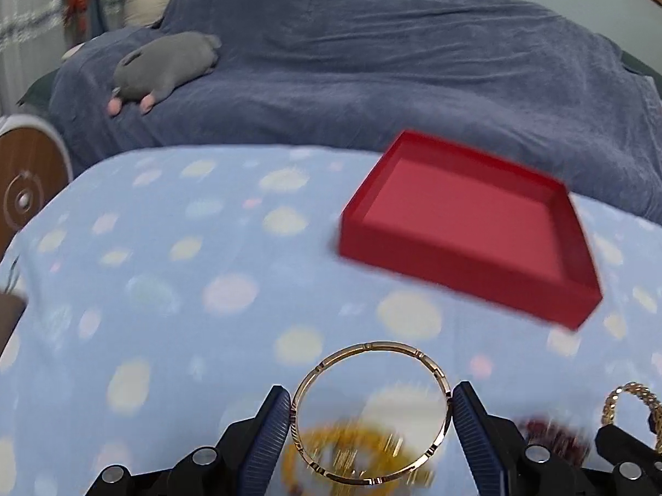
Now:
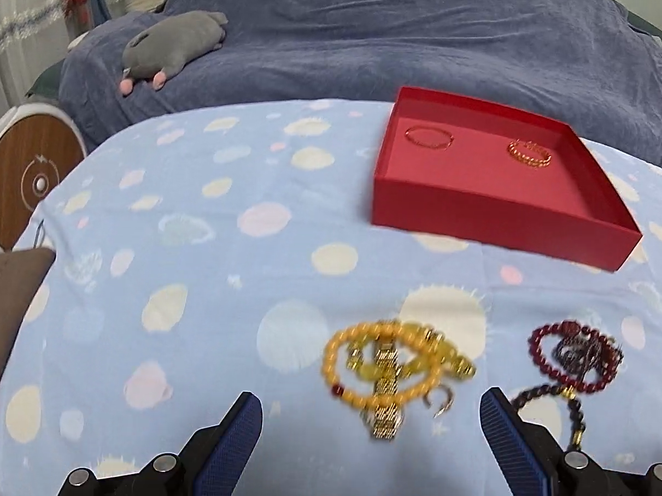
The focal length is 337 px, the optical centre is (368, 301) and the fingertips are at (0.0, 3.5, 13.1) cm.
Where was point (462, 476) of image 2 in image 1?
out of view
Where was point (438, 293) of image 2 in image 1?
[401, 393]
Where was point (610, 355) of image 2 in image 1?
[575, 452]
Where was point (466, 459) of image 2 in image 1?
out of view
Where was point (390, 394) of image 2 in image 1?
out of view
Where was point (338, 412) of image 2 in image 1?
out of view
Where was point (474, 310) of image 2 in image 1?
[437, 411]
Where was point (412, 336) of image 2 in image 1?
[372, 440]
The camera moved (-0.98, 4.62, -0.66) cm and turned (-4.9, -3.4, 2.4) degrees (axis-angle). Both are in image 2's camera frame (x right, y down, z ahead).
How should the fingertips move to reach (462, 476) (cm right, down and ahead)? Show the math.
In image 1: out of view, so can't triangulate
Depth: about 16.2 cm
Right of the camera: about 5.1 cm
Down from the camera: about 9.6 cm
Offset = (right, down, depth) - fingertips = (5.1, 9.6, 16.2) - (0.0, 3.5, 13.1) = (5.1, 6.1, 3.1) cm
Is that point where the fingertips would close? no
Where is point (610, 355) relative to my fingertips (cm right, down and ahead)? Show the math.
In image 1: (575, 452)
Lens distortion: too large to triangulate
Depth: about 19.4 cm
Right of the camera: about 17.3 cm
Down from the camera: about 3.8 cm
Offset = (right, down, depth) - fingertips = (17.3, 3.8, 19.4) - (0.0, 3.5, 13.1) = (17.3, 0.3, 6.3) cm
Is that point where the fingertips would close? no
